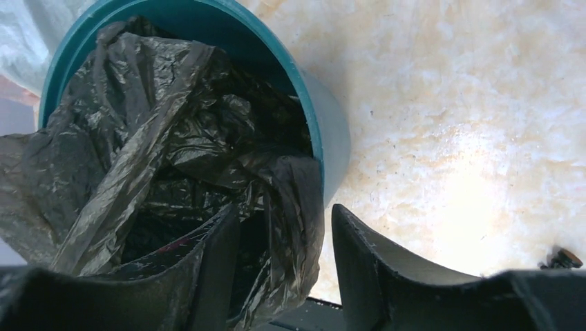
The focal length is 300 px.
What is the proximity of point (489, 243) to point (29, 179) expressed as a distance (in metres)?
0.48

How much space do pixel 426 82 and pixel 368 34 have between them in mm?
101

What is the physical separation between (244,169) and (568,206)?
0.41 meters

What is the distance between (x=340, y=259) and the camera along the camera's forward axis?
0.12 m

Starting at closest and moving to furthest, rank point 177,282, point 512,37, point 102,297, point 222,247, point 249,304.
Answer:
point 102,297
point 177,282
point 222,247
point 249,304
point 512,37

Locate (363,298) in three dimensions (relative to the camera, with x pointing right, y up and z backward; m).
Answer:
(0.020, -0.037, -0.084)

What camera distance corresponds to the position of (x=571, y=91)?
1.118ft

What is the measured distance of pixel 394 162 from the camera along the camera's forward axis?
417 millimetres

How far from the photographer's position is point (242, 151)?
178mm

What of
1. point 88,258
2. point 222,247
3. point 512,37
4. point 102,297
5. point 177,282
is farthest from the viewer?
point 512,37

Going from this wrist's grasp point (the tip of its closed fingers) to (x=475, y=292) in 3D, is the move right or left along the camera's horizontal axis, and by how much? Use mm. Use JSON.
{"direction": "right", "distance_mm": 28}

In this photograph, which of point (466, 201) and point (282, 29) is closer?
point (466, 201)

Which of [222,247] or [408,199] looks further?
[408,199]

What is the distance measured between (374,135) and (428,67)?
110 mm

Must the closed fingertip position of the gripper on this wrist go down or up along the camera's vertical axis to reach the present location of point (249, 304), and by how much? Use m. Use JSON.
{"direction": "down", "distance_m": 0.064}

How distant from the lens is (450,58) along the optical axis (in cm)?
37.7

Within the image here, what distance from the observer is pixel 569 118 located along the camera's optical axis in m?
0.34

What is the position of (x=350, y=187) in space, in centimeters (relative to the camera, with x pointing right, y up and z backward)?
(8.4, -2.9, -44.3)

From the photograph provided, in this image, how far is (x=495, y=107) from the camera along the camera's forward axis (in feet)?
1.21

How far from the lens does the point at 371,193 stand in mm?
434

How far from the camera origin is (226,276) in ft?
0.37

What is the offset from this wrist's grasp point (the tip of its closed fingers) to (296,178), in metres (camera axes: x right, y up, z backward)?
(0.006, 0.014, -0.009)

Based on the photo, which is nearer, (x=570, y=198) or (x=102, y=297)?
(x=102, y=297)

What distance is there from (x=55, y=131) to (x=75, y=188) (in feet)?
0.14

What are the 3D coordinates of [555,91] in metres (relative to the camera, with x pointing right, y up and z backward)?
(0.307, 0.089, -0.346)

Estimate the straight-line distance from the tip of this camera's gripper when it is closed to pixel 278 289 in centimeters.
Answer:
4.9

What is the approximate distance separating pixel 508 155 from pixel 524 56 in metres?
0.12
